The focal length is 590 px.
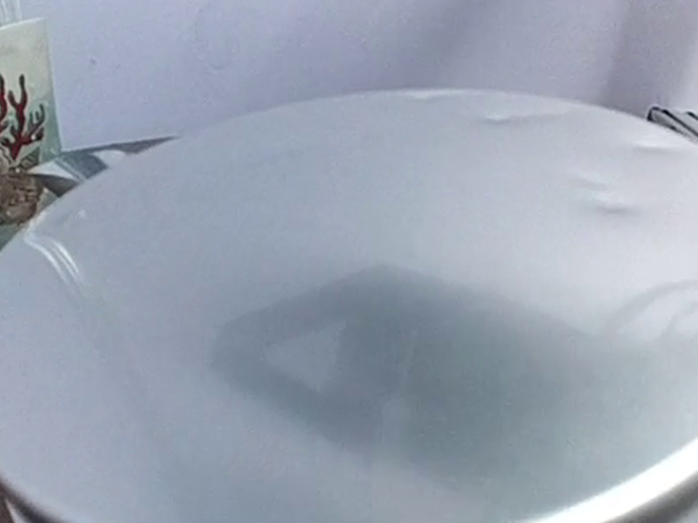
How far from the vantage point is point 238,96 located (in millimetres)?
603

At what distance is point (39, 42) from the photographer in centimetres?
31.9

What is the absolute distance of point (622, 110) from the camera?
0.552 m

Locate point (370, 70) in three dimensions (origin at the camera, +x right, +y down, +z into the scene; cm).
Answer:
(1.9, -19.3, 57.3)

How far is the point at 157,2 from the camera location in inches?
22.18

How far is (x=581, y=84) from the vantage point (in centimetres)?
54.6

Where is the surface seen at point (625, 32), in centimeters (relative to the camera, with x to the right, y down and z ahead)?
(26.7, -23.7, 51.4)

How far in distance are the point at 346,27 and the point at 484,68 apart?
5.59 inches

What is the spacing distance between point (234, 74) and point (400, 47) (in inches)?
6.79

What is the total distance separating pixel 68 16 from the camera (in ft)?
1.898

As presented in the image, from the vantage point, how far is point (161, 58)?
59.2 cm

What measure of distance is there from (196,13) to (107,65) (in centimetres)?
12.1

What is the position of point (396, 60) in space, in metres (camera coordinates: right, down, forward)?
(0.044, -0.202, 0.564)

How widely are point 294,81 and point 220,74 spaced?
0.079m

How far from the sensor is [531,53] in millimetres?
540

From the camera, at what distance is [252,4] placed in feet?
1.824
